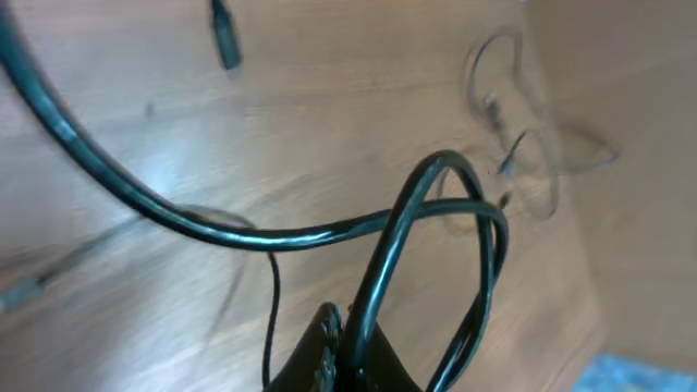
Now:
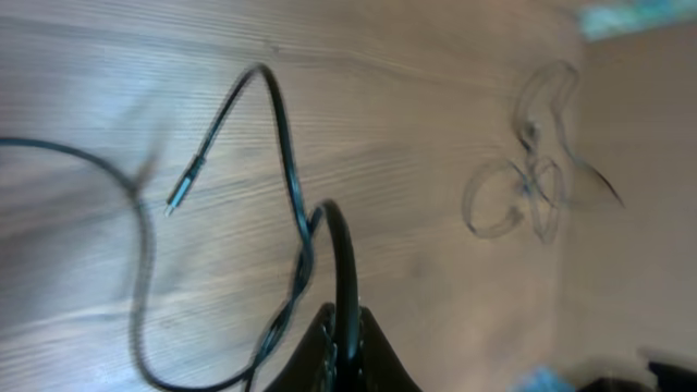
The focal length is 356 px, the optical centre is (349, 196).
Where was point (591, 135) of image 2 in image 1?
[562, 92]
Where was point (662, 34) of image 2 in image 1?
out of view
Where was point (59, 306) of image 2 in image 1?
out of view
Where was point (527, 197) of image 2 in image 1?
[507, 176]
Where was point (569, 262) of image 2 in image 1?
[586, 231]
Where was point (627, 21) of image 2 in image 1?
out of view
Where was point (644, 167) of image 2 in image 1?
[627, 108]
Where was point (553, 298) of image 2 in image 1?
[582, 274]
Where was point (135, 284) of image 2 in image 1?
out of view
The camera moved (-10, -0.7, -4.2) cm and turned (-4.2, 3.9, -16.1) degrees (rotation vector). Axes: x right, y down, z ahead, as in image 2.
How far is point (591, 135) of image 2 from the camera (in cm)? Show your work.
Match in image 1: (562, 92)
Lens distortion: small
Corrected for the turn = (562, 92) rotated by (4.2, -3.9, 16.1) degrees = (557, 127)
Shift in x = 557 - 591 = -34 px
Pixels from centre = 557 - 349 = 208 px
Depth = (focal length × move right - pixels from centre × move ahead) / shift = (356 × (-10) - 208 × (-4.2)) / (-34) = (-3560 - (-873.6)) / (-34) = -2686.4 / (-34) = 79.0 cm
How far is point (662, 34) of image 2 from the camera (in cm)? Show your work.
Match in image 1: out of view, so can't triangulate
Estimated depth ≈ 67.6 cm
